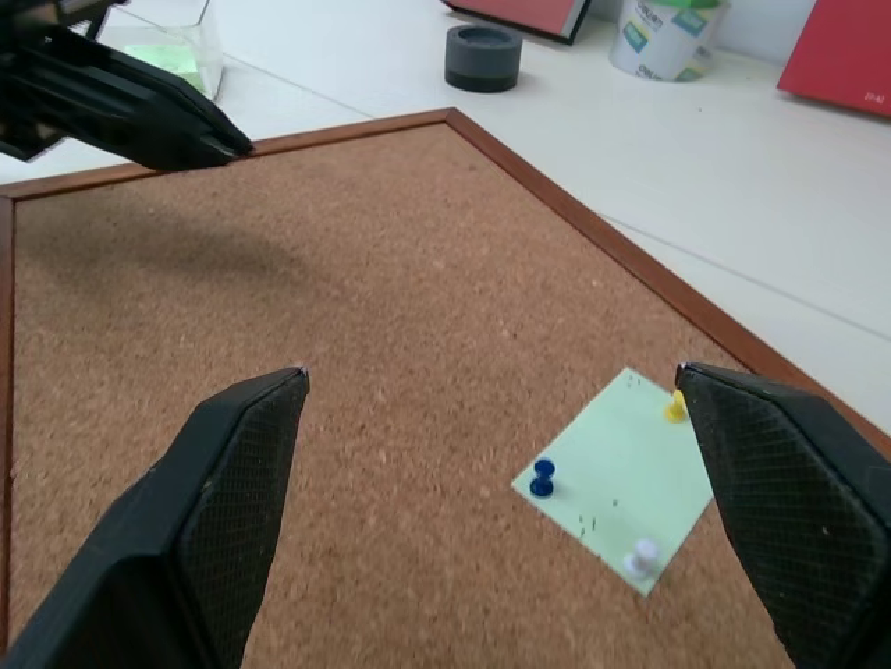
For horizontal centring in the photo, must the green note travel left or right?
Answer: Left
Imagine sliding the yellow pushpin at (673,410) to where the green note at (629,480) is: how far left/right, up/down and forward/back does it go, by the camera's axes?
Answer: Left: 2.3 centimetres, down: 2.0 centimetres and back: 2.0 centimetres
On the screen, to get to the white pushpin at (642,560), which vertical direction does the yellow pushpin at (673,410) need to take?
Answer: Down
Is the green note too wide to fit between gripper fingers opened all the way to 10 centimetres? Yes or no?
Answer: No
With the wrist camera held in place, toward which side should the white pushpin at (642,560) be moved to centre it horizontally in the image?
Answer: Left
